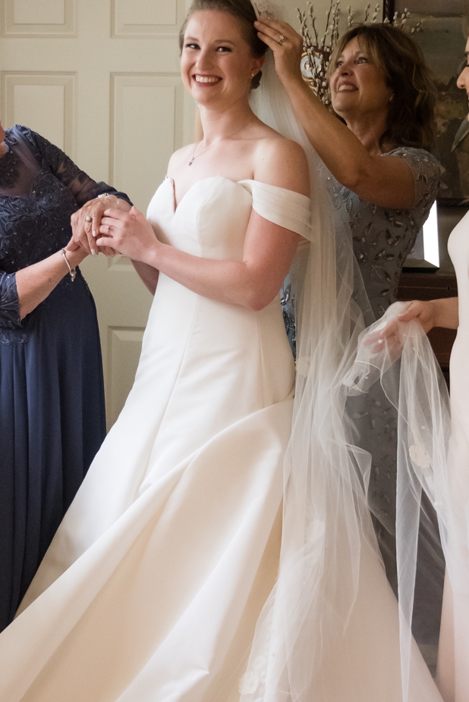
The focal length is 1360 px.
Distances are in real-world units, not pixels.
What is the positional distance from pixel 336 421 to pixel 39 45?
308 cm

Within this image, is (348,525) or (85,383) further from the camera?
(85,383)

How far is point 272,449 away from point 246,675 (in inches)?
18.0

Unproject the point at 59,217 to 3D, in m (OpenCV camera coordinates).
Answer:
(-0.40, -0.30, 3.19)

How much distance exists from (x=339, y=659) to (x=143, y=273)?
3.35ft

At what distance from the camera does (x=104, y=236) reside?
284 centimetres

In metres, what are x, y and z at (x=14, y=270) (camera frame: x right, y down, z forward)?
(-0.50, -0.18, 3.17)

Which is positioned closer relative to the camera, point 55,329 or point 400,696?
point 400,696

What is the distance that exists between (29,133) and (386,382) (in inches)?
47.7

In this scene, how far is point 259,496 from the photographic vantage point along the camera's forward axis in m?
2.56

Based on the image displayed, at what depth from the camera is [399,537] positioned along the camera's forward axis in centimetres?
241

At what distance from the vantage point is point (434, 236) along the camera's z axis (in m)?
4.80

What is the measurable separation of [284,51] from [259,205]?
323mm

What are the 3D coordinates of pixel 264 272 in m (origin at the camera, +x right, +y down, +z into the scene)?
(0.06, -0.15, 2.67)

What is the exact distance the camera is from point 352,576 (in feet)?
8.02

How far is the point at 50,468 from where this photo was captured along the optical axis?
3.19 m

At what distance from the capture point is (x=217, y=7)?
9.05ft

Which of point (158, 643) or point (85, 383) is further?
point (85, 383)

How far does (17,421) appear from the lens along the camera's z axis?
3.13m

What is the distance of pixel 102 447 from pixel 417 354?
723 mm

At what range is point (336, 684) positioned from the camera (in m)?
2.34
